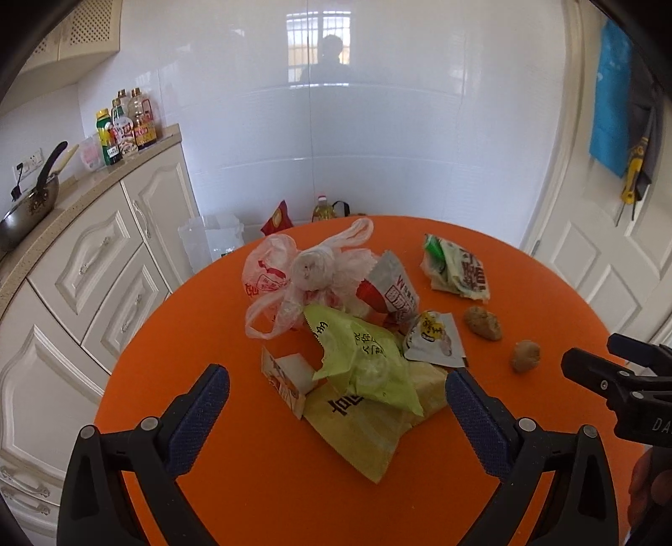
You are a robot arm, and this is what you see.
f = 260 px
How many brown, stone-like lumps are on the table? Two
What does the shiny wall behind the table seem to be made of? Glossy white tiles
Are the camera and the point at x=248, y=393 more than 50 centimetres apart? Nope.
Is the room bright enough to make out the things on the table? Yes, the room is well lit and the things on the table are easy to see.
